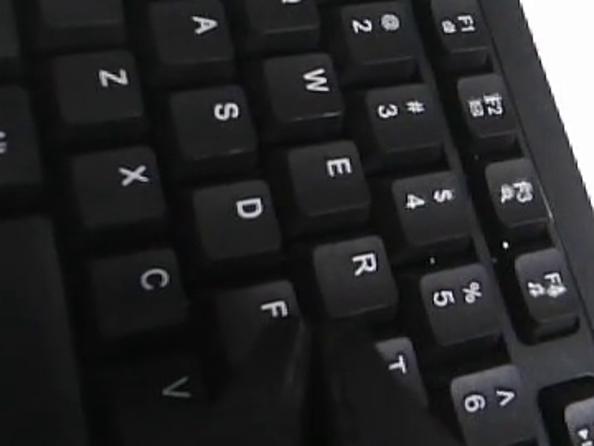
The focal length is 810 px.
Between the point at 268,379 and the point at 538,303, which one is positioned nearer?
the point at 268,379

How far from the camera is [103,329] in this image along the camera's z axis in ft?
0.442

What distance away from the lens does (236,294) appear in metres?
0.142

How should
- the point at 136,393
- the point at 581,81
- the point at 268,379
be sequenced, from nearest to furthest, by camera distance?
the point at 268,379 → the point at 136,393 → the point at 581,81

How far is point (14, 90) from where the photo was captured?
0.143 metres

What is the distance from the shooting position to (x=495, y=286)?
0.525ft

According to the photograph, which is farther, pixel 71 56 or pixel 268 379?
pixel 71 56

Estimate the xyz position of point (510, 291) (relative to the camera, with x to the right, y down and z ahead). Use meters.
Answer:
(0.042, 0.013, 0.159)

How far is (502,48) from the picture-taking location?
176mm

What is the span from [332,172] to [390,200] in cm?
1.3

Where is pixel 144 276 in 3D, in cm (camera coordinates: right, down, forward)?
(-2.6, 0.9, 13.9)

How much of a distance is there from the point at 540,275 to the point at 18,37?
0.108 meters

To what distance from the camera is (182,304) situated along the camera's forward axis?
140 mm

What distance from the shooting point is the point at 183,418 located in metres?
0.135

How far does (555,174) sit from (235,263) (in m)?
0.072

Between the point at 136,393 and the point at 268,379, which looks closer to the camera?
the point at 268,379

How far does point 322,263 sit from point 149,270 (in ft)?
0.102

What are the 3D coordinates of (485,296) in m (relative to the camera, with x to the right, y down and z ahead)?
(0.036, 0.014, 0.156)

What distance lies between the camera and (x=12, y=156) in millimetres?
139

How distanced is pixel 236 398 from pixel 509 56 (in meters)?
0.115

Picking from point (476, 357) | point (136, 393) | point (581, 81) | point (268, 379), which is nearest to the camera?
point (268, 379)

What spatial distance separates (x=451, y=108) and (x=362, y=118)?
0.81 inches

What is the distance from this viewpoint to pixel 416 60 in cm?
16.9
